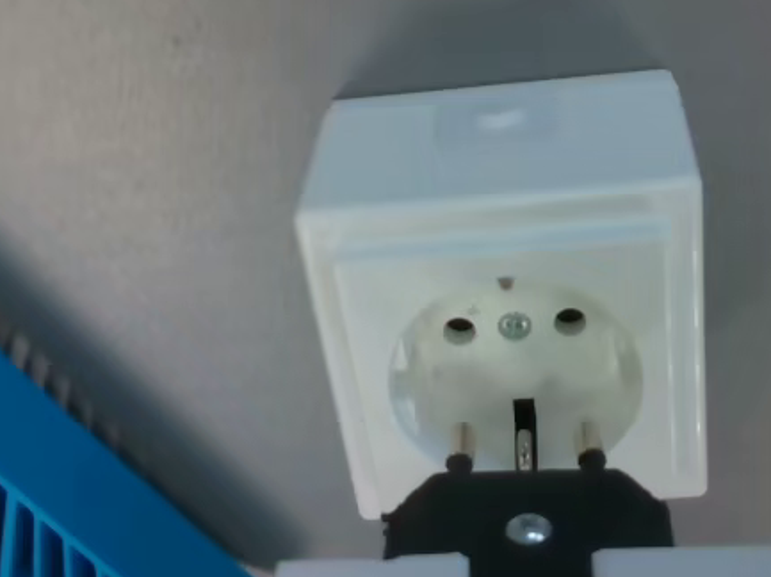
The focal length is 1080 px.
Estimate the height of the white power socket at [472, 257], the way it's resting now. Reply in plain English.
It stands 5.1 cm high.
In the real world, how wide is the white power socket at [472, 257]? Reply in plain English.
Somewhere near 5.8 cm.
